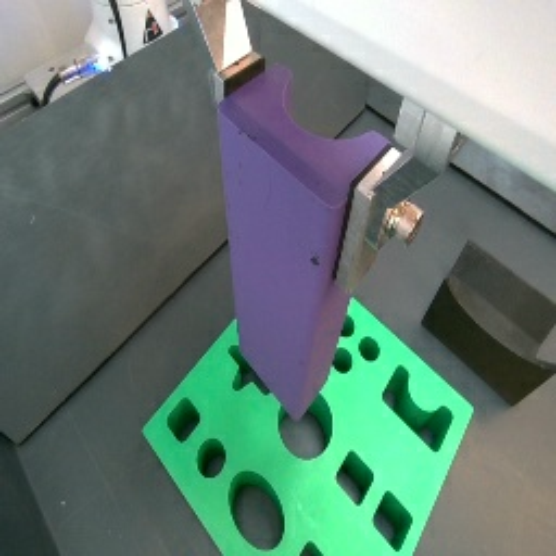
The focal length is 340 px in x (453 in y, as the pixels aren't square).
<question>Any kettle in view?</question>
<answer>No.</answer>
